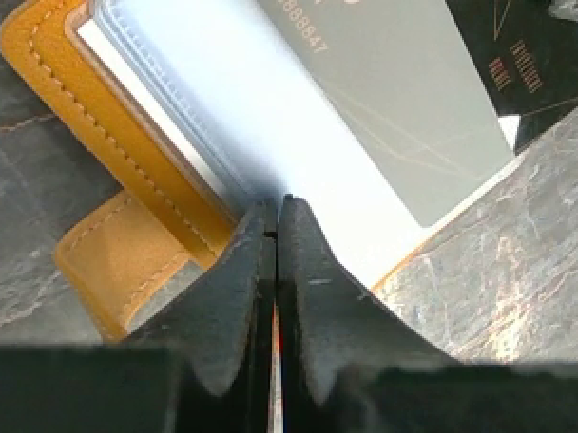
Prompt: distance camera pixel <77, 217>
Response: Around 0.137 m.

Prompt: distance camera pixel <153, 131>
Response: Around 0.130 m.

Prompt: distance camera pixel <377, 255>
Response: Around 0.170 m.

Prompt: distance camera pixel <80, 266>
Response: Around 0.140 m.

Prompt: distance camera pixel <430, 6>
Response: Around 0.139 m.

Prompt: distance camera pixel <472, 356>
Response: Around 0.218 m.

